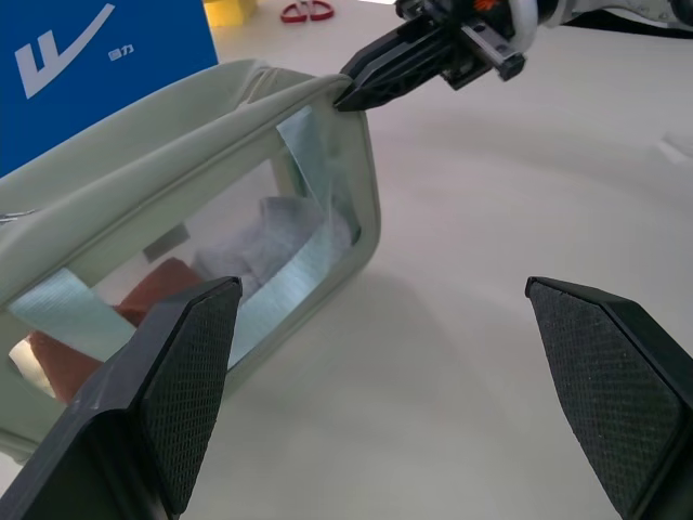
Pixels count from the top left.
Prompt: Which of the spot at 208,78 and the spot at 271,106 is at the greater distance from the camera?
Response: The spot at 208,78

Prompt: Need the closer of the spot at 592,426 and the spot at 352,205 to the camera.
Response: The spot at 592,426

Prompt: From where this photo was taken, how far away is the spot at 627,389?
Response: About 6.8 cm

